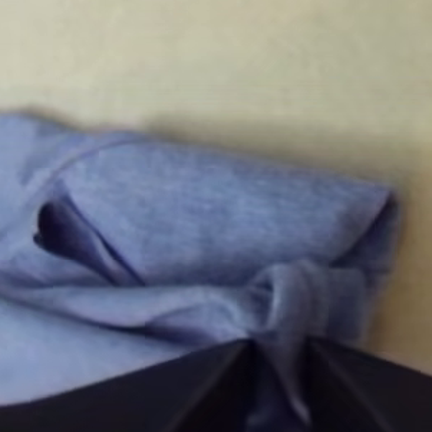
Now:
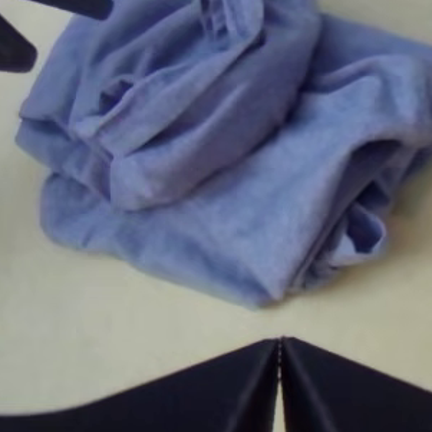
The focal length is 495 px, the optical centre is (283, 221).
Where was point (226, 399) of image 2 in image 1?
on the gripper
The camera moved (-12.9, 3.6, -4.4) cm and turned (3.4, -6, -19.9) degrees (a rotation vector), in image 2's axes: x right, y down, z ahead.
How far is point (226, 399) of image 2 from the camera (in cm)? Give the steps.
Same point in image 1: it moves with the camera, so can't triangulate
Estimated depth ~ 6.3 cm
